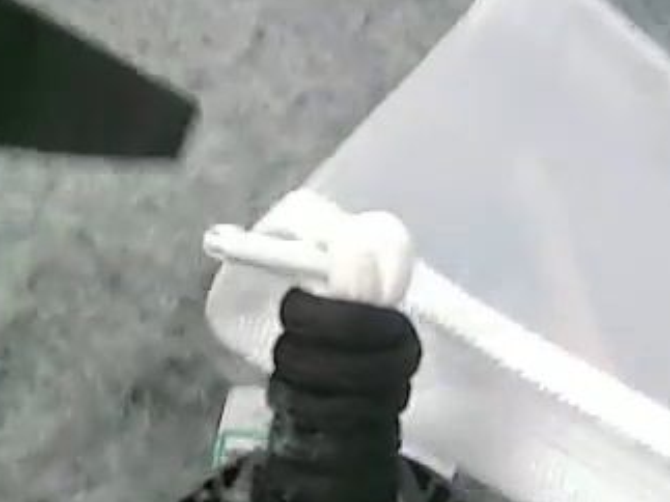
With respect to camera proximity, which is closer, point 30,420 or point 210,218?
point 30,420

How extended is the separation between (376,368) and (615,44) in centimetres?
25.6

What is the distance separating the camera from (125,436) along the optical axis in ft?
0.801

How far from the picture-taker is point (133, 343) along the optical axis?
25.9cm

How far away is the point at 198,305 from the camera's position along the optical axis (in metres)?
0.266

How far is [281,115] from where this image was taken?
30.8 centimetres

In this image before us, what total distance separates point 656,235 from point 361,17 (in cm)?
13.0

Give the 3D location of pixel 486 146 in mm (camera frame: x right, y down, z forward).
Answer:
(49, -34, 301)

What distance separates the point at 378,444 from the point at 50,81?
0.230ft

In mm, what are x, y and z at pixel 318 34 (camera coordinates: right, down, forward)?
(-5, -74, 330)

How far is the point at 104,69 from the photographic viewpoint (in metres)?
0.147

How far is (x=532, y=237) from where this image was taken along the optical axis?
27.9 cm

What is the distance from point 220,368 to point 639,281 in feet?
0.406

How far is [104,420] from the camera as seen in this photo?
0.246 m

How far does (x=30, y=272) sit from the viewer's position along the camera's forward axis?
26.8 centimetres

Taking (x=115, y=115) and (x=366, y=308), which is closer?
(x=366, y=308)

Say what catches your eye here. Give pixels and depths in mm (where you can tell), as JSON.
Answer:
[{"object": "pouch", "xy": [621, 272], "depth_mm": 271}, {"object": "black zip cord", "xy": [337, 395]}]

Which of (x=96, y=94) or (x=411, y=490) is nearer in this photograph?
(x=411, y=490)
